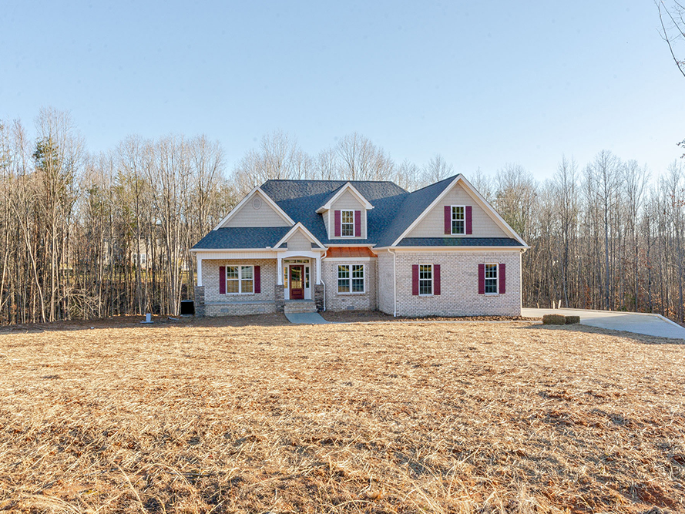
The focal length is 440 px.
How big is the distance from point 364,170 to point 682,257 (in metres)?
26.7

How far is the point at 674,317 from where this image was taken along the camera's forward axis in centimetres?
3008

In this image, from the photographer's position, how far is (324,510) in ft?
10.7

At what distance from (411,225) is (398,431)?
1487 cm

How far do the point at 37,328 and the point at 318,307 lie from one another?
1062 cm

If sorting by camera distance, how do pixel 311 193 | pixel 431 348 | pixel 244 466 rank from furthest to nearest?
pixel 311 193, pixel 431 348, pixel 244 466

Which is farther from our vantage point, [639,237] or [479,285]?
[639,237]

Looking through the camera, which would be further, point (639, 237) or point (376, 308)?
point (639, 237)

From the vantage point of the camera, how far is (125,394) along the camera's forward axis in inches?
248

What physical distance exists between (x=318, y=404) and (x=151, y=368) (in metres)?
3.90

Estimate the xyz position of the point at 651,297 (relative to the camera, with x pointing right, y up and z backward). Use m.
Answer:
(22.44, -2.91, -30.96)

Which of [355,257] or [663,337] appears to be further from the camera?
[355,257]

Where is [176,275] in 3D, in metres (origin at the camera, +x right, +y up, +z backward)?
(-11.26, -1.26, -30.26)

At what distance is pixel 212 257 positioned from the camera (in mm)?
20248

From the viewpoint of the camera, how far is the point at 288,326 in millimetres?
15400

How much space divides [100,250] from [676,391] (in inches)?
1263

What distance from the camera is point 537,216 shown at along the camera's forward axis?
4014 cm

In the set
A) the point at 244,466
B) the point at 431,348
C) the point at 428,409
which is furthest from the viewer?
the point at 431,348

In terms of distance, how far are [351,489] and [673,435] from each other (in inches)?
148

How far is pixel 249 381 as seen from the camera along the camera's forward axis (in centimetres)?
708

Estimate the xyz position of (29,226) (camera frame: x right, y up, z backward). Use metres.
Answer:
(-18.00, 1.73, -25.90)

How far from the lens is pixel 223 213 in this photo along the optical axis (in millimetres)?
34899

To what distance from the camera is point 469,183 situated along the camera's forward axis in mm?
19396
